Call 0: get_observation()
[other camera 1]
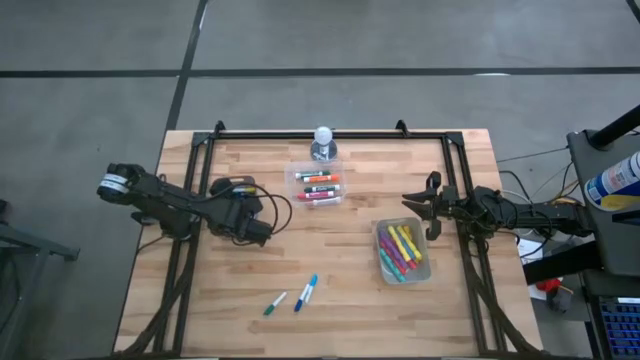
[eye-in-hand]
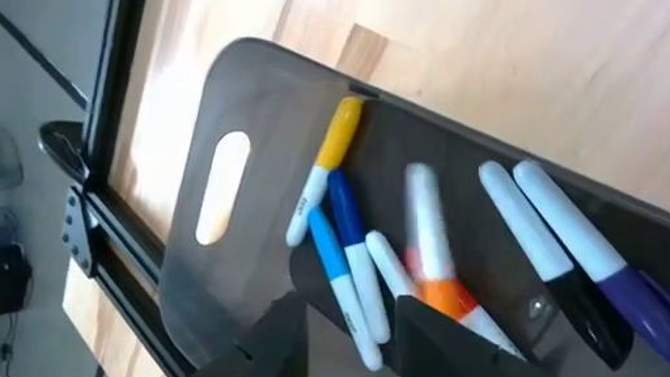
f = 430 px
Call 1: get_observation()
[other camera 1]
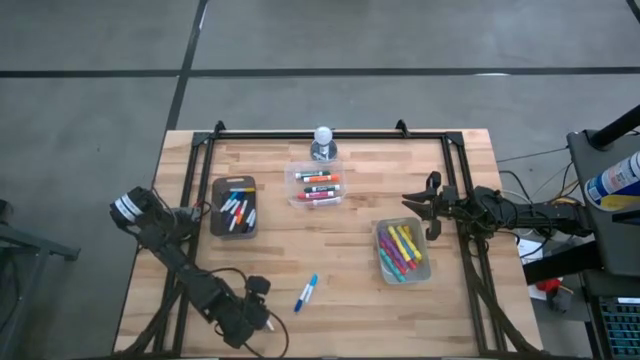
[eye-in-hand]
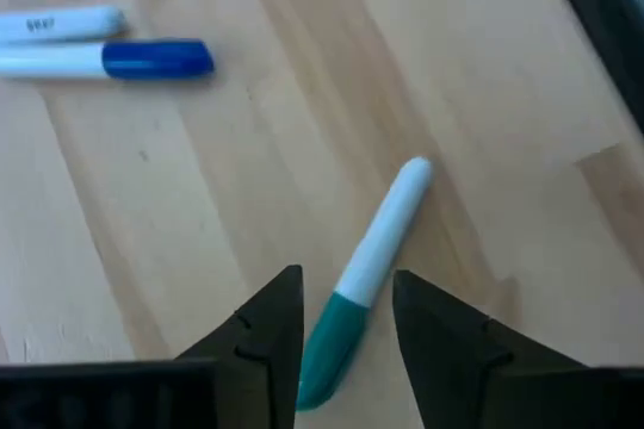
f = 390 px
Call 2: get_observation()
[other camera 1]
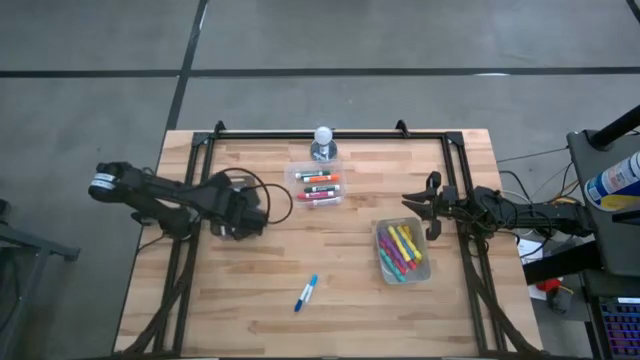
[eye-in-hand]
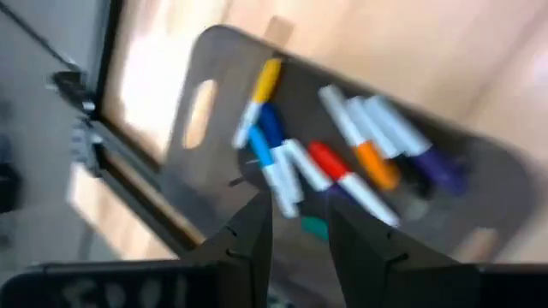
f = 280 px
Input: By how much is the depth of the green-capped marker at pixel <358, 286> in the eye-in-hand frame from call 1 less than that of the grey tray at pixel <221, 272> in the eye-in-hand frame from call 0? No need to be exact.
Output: 175 mm.
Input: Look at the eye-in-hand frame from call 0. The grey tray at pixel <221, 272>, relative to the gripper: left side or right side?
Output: Left.
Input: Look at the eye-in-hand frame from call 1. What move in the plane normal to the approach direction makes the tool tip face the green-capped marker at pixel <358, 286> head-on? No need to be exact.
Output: Right by 3 mm, then down by 7 mm.
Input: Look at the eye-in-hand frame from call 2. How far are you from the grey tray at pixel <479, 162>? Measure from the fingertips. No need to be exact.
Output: Approximately 148 mm.
